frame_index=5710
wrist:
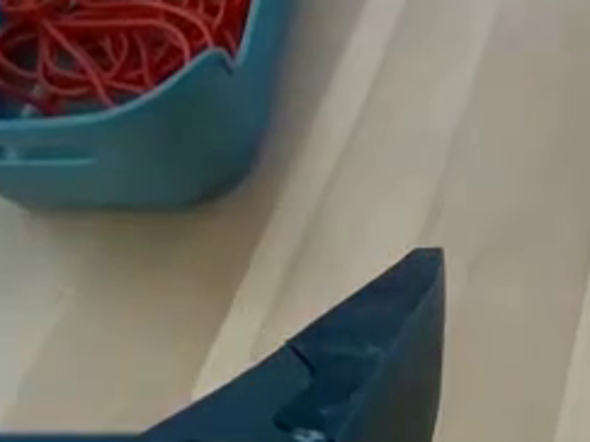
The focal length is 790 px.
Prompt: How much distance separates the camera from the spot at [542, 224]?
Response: 21.5 cm

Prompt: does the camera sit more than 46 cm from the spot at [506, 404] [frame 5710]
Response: nope

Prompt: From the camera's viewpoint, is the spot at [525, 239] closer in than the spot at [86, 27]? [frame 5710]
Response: yep

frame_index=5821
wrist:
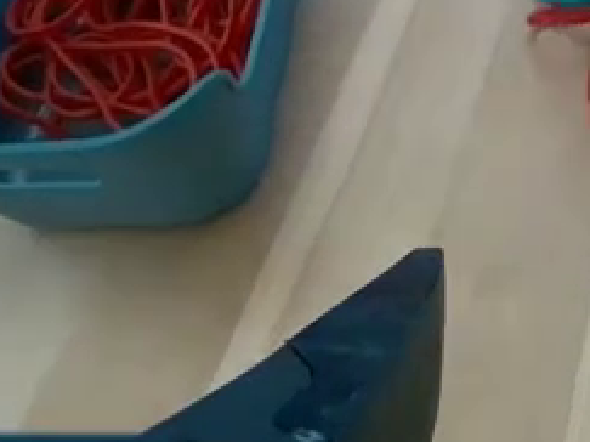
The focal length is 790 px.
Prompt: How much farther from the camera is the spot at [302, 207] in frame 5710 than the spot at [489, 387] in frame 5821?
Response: 3.8 cm

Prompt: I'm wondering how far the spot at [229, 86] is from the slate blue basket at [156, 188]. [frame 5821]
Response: 3.4 cm

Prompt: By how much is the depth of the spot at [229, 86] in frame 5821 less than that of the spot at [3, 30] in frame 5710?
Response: 6.4 cm

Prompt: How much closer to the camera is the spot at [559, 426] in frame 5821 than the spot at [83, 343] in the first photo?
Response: 4.7 cm

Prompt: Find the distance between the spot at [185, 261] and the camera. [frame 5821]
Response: 24.8 cm

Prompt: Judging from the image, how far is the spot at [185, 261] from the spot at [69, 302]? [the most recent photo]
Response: 3.5 cm

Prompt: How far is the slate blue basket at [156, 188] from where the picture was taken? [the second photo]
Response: 22.3 cm

